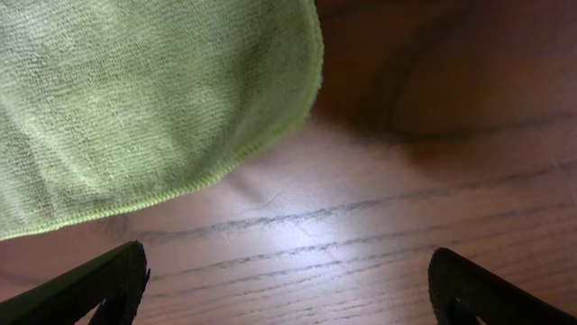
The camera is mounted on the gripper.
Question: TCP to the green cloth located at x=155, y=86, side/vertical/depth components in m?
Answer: Left by 0.056 meters, up by 0.048 meters, forward by 0.055 meters

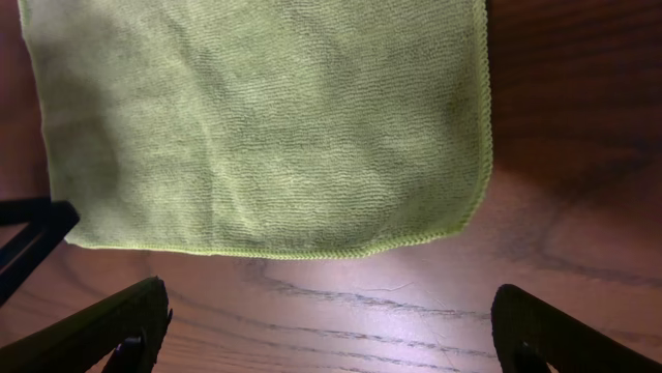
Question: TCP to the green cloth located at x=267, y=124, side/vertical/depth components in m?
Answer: Left by 0.033 meters, up by 0.026 meters, forward by 0.104 meters

